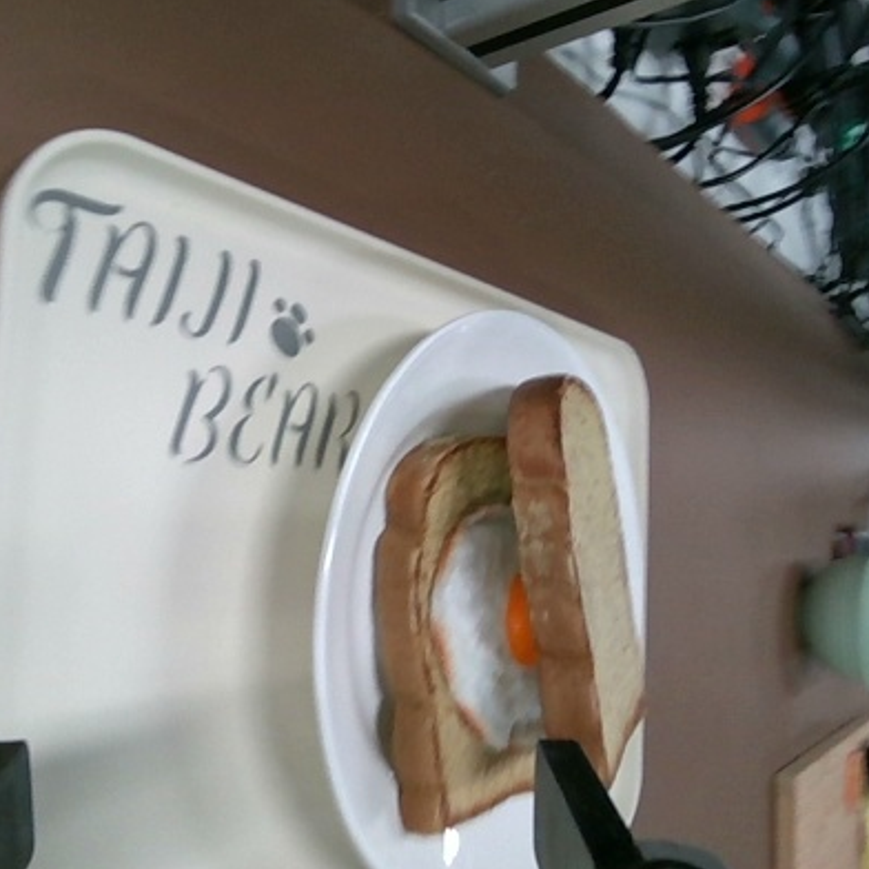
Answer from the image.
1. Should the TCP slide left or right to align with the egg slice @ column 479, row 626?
right
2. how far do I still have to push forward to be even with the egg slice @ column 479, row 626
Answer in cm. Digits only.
14.6
